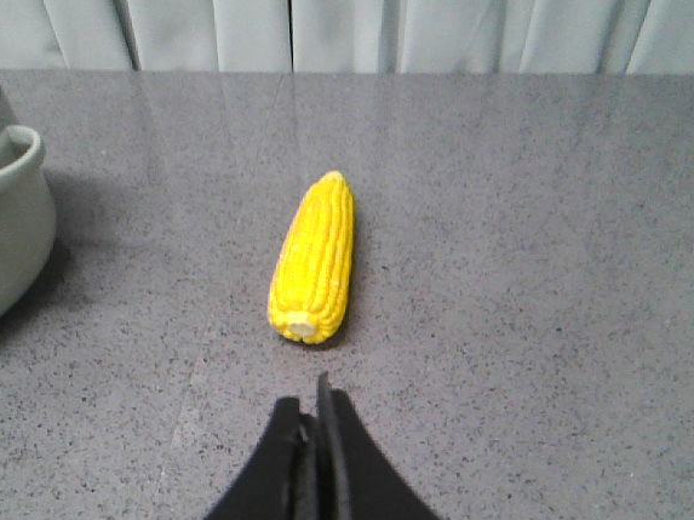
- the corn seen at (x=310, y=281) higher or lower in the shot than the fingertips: higher
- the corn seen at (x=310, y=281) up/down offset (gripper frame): down: 6.5 cm
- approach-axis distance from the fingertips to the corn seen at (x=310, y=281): 25.5 cm
